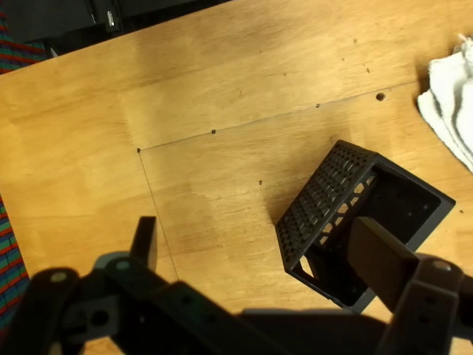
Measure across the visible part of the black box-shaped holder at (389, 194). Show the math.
Physical size ≈ 13.3 cm
Edge pixels: (311, 287), (400, 166)
Size in the image = √((400 - 311)² + (287 - 166)²) = 150 px
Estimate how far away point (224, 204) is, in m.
0.476
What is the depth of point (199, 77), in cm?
44.8
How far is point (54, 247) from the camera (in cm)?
53.2
